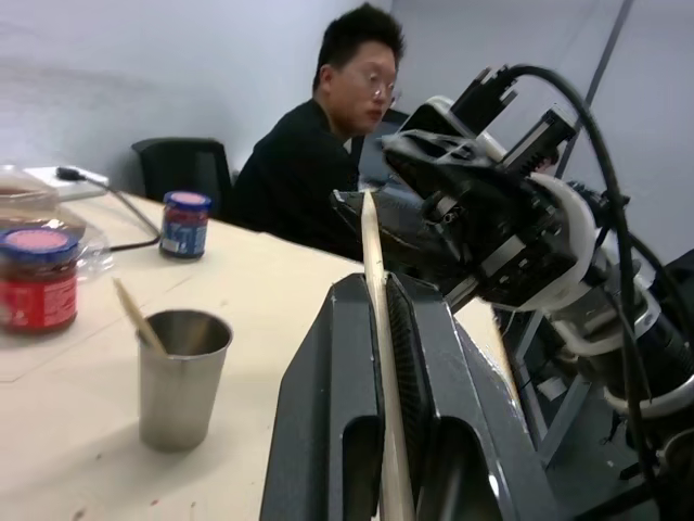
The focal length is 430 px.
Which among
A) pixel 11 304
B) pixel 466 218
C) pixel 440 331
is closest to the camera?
pixel 440 331

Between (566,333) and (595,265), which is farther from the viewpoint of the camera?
(566,333)

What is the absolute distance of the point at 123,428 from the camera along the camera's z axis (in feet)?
1.008

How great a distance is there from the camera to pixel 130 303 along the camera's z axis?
0.305 meters

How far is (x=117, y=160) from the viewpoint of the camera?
0.863 metres

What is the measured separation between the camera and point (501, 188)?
184mm

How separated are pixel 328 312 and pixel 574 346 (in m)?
0.270

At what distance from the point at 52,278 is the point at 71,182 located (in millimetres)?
433

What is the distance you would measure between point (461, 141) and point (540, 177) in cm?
4.0

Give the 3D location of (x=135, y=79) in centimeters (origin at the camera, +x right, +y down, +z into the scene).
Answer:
(-43.0, -37.1, 85.2)

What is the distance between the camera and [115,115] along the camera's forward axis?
0.839m

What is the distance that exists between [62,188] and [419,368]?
0.805 metres

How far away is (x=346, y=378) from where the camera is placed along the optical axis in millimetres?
62

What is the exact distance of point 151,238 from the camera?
651mm

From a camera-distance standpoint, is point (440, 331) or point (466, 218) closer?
point (440, 331)

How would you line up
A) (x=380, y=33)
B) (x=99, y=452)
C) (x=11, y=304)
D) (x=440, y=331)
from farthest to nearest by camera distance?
(x=380, y=33) → (x=11, y=304) → (x=99, y=452) → (x=440, y=331)

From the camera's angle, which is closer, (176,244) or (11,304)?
(11,304)

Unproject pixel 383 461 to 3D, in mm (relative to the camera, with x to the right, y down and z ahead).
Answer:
(6, 31, 67)

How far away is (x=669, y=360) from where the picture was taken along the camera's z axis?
0.274 meters

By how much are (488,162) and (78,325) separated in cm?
40.7

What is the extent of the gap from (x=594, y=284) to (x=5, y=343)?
454 mm

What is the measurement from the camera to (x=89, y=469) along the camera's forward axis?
10.63 inches

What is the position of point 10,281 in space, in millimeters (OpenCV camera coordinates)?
(-293, 16, 365)
